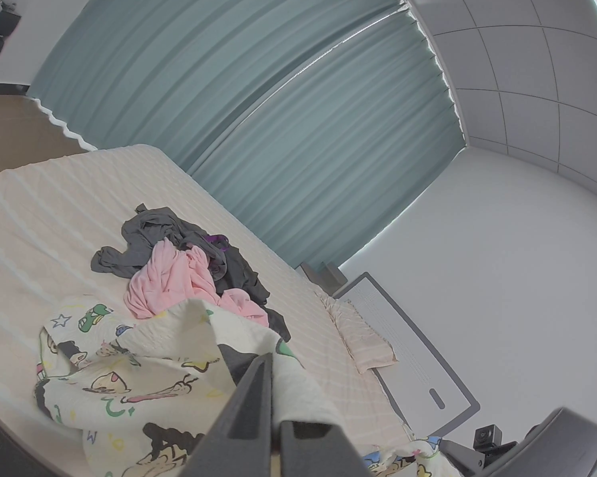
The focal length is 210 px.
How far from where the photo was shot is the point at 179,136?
123.3 centimetres

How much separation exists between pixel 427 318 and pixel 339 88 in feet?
6.063

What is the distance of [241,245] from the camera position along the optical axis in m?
1.042

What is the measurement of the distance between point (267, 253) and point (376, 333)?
3.458 ft

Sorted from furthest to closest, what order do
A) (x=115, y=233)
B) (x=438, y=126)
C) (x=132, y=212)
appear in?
(x=438, y=126) > (x=132, y=212) > (x=115, y=233)

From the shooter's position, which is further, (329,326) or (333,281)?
(333,281)

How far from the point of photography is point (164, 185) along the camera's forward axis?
77.2cm

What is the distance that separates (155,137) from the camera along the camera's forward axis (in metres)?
1.181

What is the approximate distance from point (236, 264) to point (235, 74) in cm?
136.7

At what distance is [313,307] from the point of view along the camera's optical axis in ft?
4.244

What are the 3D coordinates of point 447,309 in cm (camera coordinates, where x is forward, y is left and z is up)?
(128.7, -109.4, -49.4)

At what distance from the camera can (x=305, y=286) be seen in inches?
60.84

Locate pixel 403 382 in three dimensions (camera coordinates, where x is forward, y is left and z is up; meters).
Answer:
(1.131, -0.729, -0.945)

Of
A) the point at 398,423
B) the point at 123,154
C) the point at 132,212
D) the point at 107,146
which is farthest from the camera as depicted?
the point at 107,146

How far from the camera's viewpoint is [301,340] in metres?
0.786

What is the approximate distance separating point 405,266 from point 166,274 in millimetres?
1867

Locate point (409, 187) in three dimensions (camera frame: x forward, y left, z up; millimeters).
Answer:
(2073, -1189, 547)

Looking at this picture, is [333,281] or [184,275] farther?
[333,281]

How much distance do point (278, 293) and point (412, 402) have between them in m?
1.135

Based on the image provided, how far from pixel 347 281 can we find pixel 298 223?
0.775 metres

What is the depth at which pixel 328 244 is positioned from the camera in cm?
209.6

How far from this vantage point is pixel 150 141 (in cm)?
117.8

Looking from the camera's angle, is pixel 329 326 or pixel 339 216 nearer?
pixel 329 326
